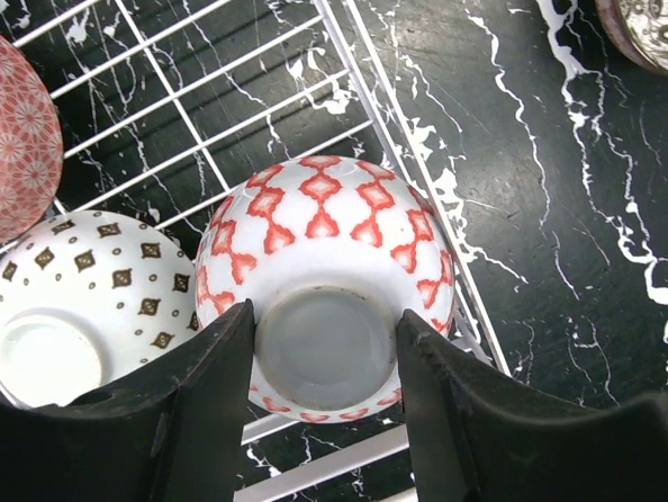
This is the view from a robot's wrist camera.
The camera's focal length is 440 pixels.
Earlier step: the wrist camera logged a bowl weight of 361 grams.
camera to the spot at 8,143 longer than camera to the spot at 477,439? Answer yes or no.

yes

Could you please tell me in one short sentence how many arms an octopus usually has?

An octopus usually has eight arms.

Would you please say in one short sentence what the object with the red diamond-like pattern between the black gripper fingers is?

It is an upside-down bowl.

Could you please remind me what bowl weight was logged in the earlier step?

The logged bowl weight was 361 grams.

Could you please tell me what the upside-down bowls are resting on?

The upside-down bowls are resting on a white wire rack.

Estimate how far from the lens the brown-dotted bowl at 74,294 is. (Unit: centimetres) Number only.

19.7

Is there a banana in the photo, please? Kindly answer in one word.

No

Give me the range from the camera to the spot at 389,196. (Unit: centimetres) Number only.

16.4

Work out which of the spot at 93,373 and the spot at 587,275 is closer to the camera.

spot at 93,373

